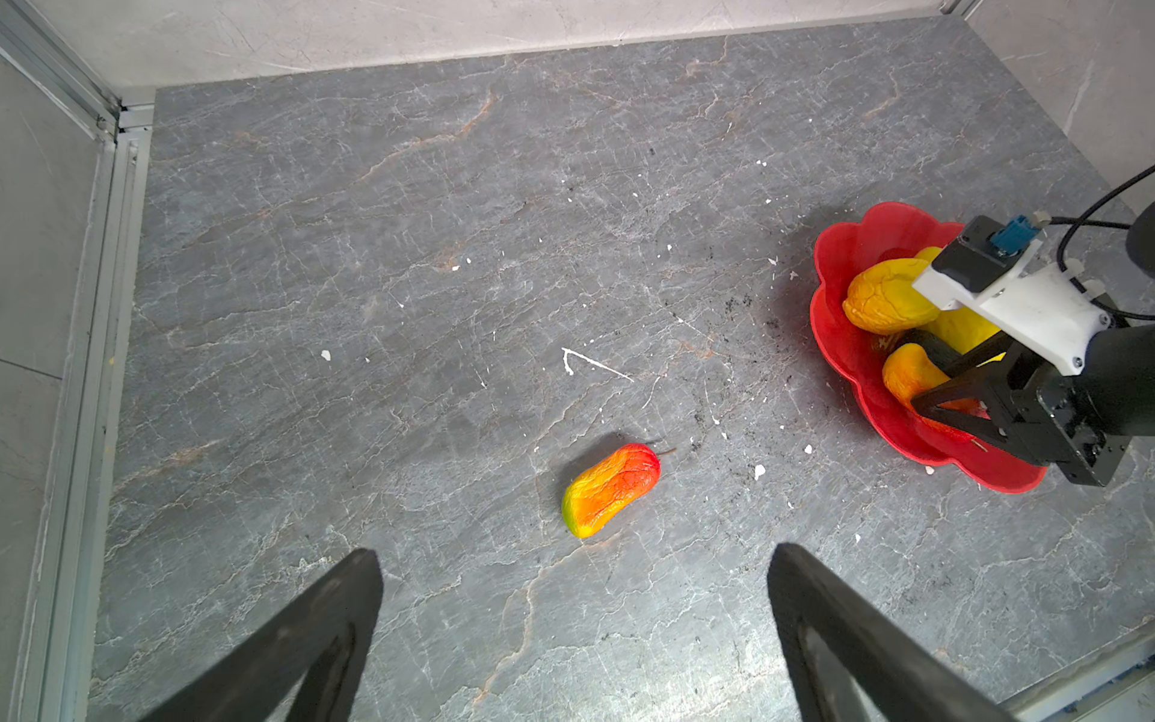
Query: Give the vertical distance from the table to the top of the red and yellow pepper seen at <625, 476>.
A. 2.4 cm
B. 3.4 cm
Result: B. 3.4 cm
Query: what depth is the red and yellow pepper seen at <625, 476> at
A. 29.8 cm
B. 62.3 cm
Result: A. 29.8 cm
